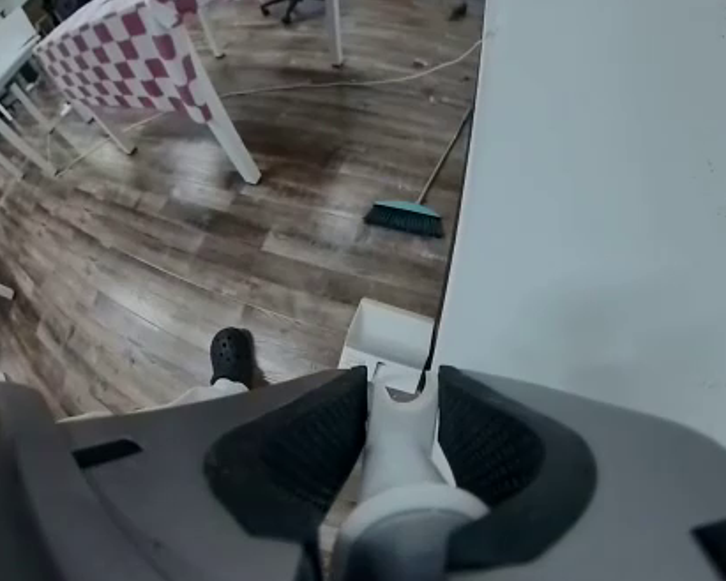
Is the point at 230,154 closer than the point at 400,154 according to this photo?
Yes

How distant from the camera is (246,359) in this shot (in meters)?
0.803

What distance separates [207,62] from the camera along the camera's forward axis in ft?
4.285

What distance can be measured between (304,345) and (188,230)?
26.32 inches

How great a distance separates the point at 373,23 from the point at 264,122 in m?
1.212

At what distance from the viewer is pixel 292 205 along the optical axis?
38.41 inches

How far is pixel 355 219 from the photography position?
0.941m

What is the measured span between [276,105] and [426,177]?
866 millimetres

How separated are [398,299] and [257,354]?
485 mm

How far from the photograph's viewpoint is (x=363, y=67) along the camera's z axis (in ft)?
3.838

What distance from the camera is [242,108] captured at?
1.140 metres

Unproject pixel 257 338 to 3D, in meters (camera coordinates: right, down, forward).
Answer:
(-0.343, 0.159, 0.865)

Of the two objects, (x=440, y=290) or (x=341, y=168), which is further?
(x=341, y=168)

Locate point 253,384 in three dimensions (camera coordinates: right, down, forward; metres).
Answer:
(-0.346, 0.299, 0.832)

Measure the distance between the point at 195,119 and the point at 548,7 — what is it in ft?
2.956

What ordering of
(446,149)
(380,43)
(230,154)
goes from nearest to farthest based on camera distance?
1. (230,154)
2. (446,149)
3. (380,43)

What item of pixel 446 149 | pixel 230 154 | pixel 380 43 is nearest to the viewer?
pixel 230 154

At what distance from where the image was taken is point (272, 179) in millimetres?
1013

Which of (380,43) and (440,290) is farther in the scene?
(380,43)

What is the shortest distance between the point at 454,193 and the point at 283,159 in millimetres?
730

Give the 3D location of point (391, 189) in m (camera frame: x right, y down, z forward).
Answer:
(0.103, -0.383, 0.962)

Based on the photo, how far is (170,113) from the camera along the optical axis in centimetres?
118.5

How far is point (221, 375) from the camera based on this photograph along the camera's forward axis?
0.748m
